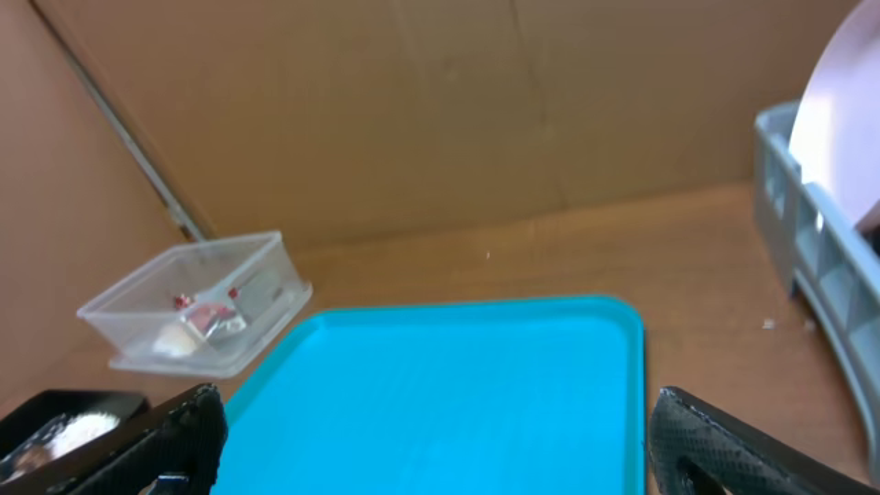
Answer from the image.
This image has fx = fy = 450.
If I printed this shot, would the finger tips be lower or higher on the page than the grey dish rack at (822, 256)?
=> Lower.
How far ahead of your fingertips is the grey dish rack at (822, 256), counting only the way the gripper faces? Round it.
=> About 19 cm.
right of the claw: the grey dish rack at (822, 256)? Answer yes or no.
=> Yes.
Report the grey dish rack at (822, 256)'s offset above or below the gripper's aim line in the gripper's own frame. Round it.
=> 6 cm down.
